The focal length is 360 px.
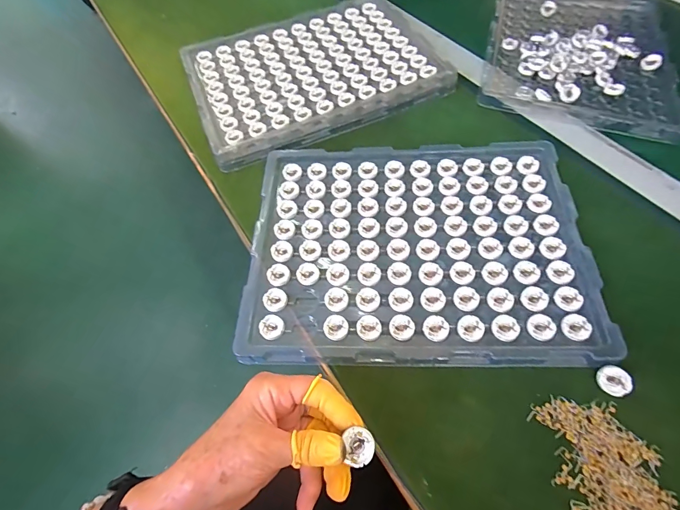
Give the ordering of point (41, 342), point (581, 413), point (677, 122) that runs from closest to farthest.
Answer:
point (581, 413) < point (677, 122) < point (41, 342)

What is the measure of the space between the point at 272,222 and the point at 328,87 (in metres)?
0.226

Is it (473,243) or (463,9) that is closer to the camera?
(473,243)

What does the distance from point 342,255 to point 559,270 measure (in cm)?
21.8

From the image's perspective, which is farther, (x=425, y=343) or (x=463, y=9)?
(x=463, y=9)

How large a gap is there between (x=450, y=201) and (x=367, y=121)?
0.563 ft

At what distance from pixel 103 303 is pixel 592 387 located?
1.402 metres

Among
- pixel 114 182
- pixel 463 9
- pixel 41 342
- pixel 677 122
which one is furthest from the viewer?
pixel 114 182

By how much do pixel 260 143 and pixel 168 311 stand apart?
42.38 inches

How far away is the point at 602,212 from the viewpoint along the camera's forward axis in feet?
1.239

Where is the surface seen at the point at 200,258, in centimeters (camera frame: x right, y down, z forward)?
(-53.9, 1.1, 139.7)

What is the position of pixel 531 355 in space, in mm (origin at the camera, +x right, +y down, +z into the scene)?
(170, 89, 312)

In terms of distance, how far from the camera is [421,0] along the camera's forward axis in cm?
78.3

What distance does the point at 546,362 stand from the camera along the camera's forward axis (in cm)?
30.9

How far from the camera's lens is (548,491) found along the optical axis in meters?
0.272

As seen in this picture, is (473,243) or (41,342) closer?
(473,243)

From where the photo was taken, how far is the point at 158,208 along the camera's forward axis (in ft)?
4.513

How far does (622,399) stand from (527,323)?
9.0 cm

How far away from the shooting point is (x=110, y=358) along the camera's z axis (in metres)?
1.236

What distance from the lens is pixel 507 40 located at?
0.545m

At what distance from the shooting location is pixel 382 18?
1.866 feet

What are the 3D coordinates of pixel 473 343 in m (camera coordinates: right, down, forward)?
(0.123, 0.081, 0.324)

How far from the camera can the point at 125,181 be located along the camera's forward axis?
1.358m
